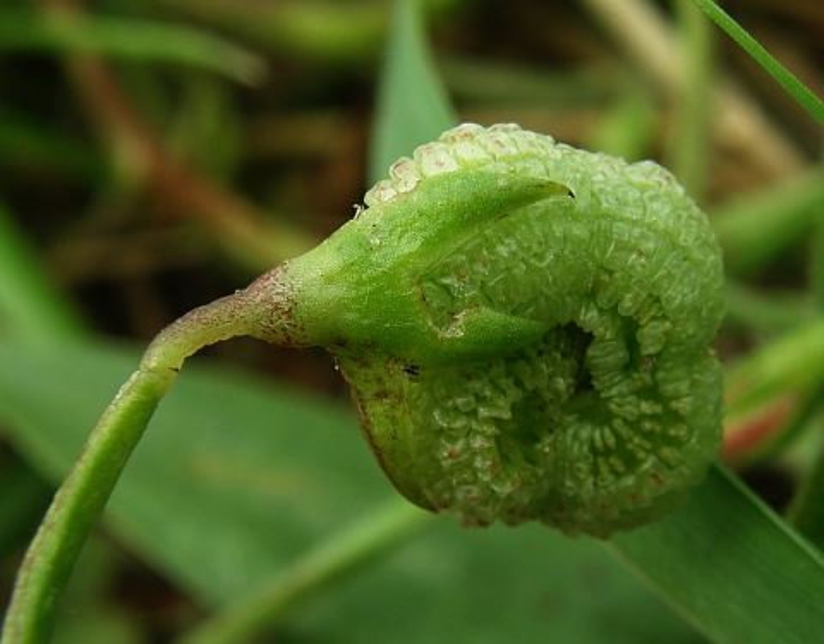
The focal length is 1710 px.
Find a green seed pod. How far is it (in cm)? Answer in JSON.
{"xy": [526, 330], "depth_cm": 4.3}
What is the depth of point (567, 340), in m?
0.047
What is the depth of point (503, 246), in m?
0.044
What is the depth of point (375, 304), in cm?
4.3
